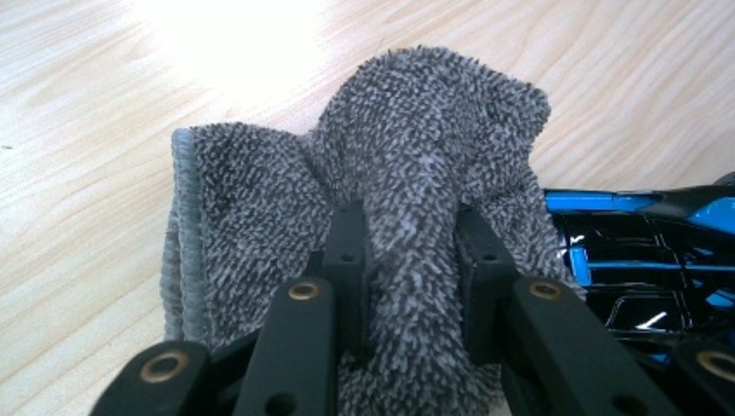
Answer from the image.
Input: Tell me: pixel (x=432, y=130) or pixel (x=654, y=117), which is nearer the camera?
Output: pixel (x=432, y=130)
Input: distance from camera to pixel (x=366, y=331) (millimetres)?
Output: around 69 millimeters
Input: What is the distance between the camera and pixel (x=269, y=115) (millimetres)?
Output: around 175 millimeters
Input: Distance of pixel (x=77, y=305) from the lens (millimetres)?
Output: around 137 millimeters
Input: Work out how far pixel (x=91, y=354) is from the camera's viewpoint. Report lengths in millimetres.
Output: around 130 millimeters
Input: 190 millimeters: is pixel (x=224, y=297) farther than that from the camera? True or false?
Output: false
